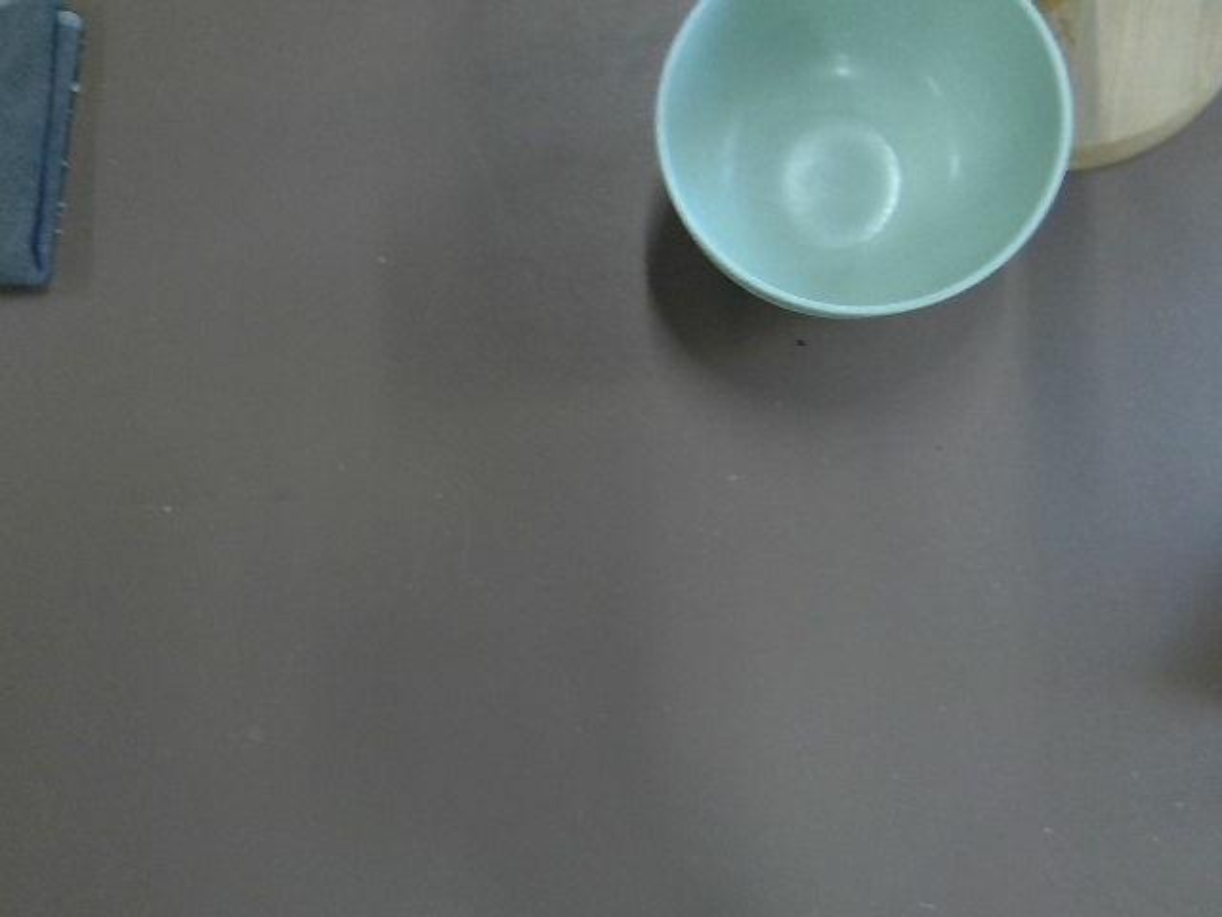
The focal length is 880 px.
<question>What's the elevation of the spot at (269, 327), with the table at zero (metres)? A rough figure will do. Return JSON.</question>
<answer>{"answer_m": 0.00}</answer>
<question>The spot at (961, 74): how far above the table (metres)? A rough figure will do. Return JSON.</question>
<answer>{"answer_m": 0.03}</answer>
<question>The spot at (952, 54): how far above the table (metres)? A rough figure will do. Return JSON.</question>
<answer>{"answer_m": 0.03}</answer>
